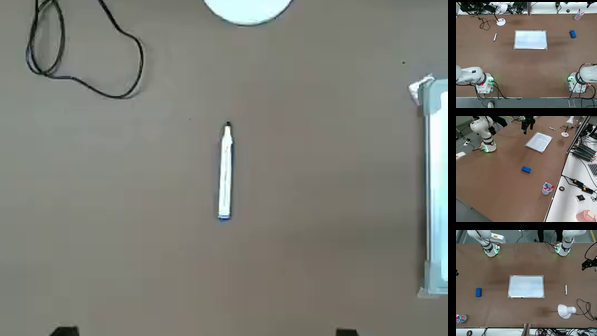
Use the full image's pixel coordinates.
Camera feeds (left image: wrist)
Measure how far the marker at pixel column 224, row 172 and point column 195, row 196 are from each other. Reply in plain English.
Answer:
They're about 56 millimeters apart.
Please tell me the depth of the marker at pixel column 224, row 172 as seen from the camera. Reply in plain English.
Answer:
Roughly 604 millimeters.
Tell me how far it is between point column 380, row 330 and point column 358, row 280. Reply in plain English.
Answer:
Best guess: 81 millimeters.
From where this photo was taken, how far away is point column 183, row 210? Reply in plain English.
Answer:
616 millimeters, roughly.
